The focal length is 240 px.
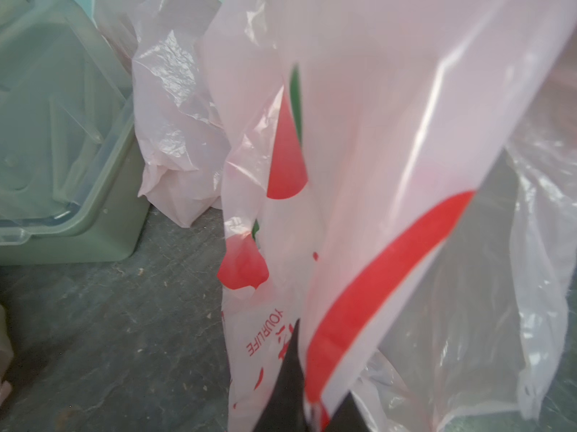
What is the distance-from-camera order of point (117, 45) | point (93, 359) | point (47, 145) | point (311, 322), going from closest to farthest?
point (311, 322)
point (47, 145)
point (93, 359)
point (117, 45)

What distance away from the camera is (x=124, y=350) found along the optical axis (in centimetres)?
29.3

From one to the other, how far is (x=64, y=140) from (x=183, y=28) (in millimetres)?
153

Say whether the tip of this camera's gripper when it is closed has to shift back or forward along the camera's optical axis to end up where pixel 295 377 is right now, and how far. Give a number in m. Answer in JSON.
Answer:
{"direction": "back", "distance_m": 0.028}

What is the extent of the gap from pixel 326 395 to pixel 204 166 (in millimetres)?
248

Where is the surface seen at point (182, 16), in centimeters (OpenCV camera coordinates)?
(-10.9, -19.5, 25.7)

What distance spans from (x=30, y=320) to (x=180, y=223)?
0.622 feet

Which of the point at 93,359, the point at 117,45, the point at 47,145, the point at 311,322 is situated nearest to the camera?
the point at 311,322

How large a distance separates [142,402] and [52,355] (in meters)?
0.12

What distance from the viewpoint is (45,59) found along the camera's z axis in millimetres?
236

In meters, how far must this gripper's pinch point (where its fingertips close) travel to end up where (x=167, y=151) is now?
0.23

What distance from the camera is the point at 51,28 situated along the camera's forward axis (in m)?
0.24

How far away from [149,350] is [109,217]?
0.15 metres

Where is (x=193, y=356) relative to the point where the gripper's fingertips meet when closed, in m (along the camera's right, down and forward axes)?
(-0.114, 0.099, 0.189)

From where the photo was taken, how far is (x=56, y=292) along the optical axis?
0.33 m

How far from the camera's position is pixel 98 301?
0.32 meters

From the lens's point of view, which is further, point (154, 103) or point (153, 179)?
point (153, 179)

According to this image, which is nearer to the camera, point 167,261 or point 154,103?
point 154,103

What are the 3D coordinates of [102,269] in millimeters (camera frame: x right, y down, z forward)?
(-239, 65, 341)

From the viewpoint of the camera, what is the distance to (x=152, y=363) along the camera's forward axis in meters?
0.28

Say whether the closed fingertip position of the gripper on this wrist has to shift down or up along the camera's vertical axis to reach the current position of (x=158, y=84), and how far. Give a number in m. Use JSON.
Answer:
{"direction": "up", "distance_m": 0.172}

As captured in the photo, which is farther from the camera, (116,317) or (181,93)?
(116,317)

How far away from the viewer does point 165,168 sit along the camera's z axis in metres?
0.27

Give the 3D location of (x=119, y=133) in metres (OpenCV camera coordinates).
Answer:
(-0.200, -0.093, 0.307)

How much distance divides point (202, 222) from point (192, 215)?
0.04 m

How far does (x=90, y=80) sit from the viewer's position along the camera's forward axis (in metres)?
0.28

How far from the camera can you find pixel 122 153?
0.30 m
